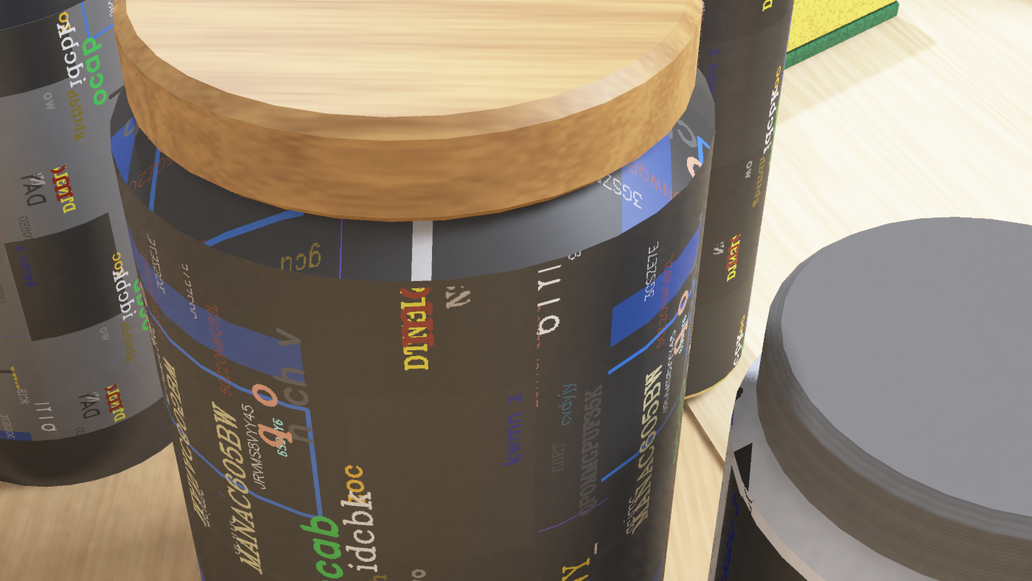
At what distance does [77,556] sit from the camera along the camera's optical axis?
297 mm

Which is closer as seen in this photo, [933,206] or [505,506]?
[505,506]

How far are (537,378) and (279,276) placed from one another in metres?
0.037

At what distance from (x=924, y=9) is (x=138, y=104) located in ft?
1.298

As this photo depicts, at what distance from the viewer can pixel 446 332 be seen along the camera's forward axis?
0.558 feet

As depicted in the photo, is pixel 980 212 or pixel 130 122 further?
pixel 980 212

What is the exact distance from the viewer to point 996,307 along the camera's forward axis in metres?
0.194

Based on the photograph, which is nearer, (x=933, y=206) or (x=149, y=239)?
(x=149, y=239)

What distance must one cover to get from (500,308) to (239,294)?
0.034 metres

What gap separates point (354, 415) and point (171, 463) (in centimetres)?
15.4

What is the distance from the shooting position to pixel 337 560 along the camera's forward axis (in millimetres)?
199

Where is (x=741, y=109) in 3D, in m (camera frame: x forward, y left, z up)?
(0.282, -0.047, 0.038)

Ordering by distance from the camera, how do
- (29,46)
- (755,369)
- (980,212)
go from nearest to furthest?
(755,369) → (29,46) → (980,212)

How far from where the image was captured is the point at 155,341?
0.200m

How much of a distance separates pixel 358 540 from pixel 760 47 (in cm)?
13.8

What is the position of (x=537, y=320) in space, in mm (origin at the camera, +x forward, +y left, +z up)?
(173, -3, -4)

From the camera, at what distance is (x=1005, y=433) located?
0.174 m

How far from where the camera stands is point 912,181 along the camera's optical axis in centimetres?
41.4

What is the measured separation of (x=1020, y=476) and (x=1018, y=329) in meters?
0.030

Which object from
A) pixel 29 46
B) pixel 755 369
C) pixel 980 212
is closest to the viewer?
pixel 755 369

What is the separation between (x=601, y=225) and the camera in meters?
0.172

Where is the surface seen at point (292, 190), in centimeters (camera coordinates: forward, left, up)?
(16.3, 2.7, 1.2)

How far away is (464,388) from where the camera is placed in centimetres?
17.6
